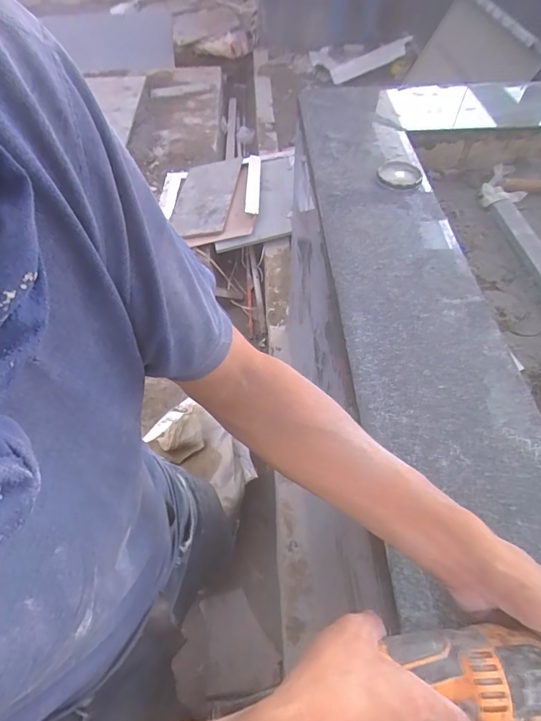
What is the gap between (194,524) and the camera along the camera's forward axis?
0.575m

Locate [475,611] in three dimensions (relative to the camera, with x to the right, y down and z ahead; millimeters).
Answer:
(167, 204, 328)

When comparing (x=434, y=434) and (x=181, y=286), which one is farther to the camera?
(x=434, y=434)

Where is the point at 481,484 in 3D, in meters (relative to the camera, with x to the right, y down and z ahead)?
(0.240, 0.140, 0.456)

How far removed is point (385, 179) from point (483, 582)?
75.1 cm

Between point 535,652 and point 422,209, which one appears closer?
point 535,652

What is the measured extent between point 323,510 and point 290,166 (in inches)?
81.81

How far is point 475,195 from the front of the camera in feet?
3.222

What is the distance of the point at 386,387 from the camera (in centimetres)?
53.1

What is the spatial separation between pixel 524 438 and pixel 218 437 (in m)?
1.259

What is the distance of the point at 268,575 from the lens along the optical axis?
4.970ft

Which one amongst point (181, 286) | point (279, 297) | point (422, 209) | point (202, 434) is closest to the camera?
point (181, 286)

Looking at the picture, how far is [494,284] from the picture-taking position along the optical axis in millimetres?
819

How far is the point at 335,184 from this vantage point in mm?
808

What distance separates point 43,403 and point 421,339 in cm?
51.0

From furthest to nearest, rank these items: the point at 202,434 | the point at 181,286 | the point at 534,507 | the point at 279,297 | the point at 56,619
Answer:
the point at 279,297 → the point at 202,434 → the point at 534,507 → the point at 181,286 → the point at 56,619

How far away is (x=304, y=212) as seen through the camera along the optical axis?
2334 millimetres

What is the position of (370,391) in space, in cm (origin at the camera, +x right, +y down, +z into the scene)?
(13.1, 4.1, 52.8)

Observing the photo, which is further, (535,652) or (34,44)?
(535,652)

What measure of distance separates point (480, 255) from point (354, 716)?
0.875 metres

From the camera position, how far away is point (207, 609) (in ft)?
4.839

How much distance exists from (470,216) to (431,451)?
2.314 feet

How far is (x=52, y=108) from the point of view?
0.160m
